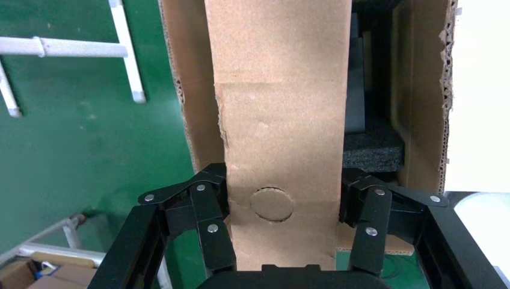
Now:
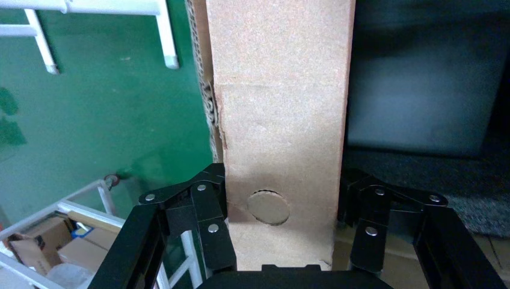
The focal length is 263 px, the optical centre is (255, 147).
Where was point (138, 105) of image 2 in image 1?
[105, 140]
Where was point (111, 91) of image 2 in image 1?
[78, 129]
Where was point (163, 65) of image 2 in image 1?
[131, 100]
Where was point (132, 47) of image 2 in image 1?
[99, 86]
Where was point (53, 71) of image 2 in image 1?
[15, 114]
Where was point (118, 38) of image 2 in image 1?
[86, 79]
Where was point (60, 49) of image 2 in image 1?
[24, 93]
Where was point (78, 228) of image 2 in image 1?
[43, 268]
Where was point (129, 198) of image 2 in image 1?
[97, 237]
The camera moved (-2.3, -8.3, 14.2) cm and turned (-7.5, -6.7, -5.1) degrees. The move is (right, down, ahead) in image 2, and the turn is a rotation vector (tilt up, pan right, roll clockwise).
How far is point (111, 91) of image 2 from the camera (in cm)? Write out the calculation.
Match in image 1: (78, 129)
Lens distortion: small
Without the rotation = (78, 129) rotated by (7.5, 6.7, 5.1) degrees = (120, 83)
Disparity in x = 120 − 111 = 9 px, too small to triangulate
Estimated depth ≈ 155.4 cm
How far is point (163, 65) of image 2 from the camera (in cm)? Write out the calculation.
Match in image 1: (131, 100)
Lens distortion: small
Without the rotation = (131, 100) rotated by (7.5, 6.7, 5.1) degrees = (169, 57)
Disparity in y = 57 − 65 = -8 px, too small to triangulate
Estimated depth ≈ 129.8 cm
